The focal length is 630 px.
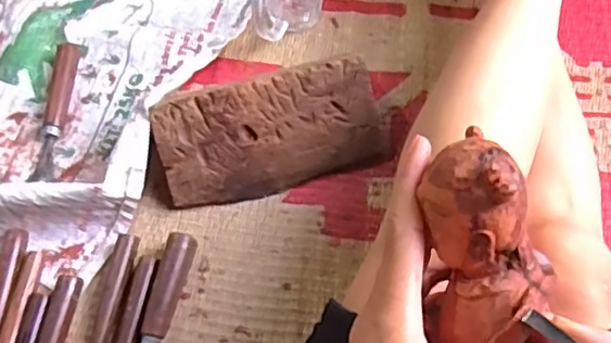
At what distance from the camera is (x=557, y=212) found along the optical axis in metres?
0.461

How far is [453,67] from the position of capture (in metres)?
0.492

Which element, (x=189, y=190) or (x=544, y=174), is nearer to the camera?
(x=544, y=174)

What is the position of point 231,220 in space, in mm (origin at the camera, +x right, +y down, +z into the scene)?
(-68, 47, 608)

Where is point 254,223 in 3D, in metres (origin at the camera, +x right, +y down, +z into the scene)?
(-0.047, 0.049, 0.604)

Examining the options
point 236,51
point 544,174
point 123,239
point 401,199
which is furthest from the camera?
point 236,51

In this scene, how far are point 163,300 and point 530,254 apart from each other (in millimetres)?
379

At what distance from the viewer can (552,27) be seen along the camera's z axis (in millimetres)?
537

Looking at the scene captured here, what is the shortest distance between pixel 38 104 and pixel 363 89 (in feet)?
1.138

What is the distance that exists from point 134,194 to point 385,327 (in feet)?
1.306

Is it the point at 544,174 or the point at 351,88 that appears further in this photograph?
the point at 351,88

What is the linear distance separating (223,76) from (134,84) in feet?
0.303

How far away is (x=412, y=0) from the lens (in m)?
0.703

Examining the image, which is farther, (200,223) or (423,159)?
(200,223)

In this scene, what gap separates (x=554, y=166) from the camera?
48.6cm

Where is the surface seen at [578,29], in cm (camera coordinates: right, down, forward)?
(29.3, -15.2, 65.3)

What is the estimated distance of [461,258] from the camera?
24.8 cm

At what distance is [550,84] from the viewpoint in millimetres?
508

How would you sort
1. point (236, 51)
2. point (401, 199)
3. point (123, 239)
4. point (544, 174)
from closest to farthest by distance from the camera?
point (401, 199) → point (544, 174) → point (123, 239) → point (236, 51)

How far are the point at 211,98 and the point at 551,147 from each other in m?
0.305

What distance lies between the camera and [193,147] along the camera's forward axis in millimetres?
599

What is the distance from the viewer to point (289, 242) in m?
0.585

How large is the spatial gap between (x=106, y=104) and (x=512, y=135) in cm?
42.6
